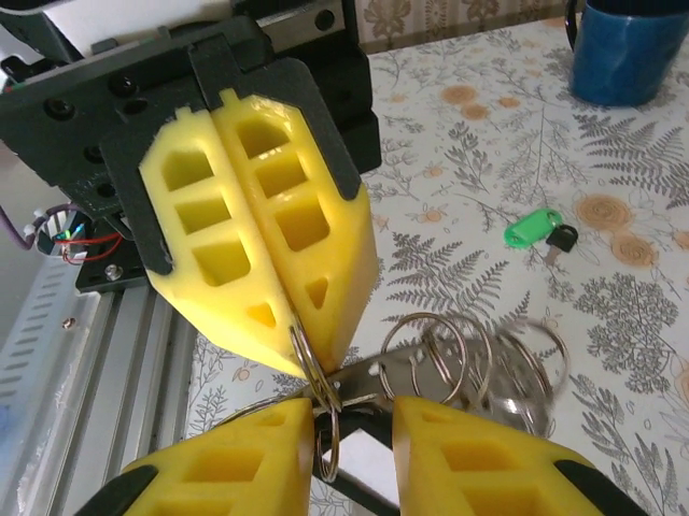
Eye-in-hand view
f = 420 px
Estimate the real-world distance between the point at (136, 395) and the bench at (486, 129).
a. 8 inches b. 4 inches c. 29 inches d. 15 inches
d
From where this photo was taken, how far away is the point at (163, 349)?
a. 12 inches b. 42 inches c. 6 inches d. 22 inches
a
Can you measure the point at (403, 88) to the point at (111, 419)?
a. 42 inches b. 27 inches c. 17 inches
c
Report the depth value at the bench at (486, 129).
a. 16 inches b. 35 inches
a
Guess how far the point at (111, 419) is from the lens.
a. 6 inches b. 11 inches
b
Roughly how far is the point at (136, 334) from the point at (163, 349) in the actual scene?
a. 1 inch b. 2 inches
a
What depth would a depth sensor at the camera report for the point at (295, 261)?
a. 5 inches b. 4 inches
b
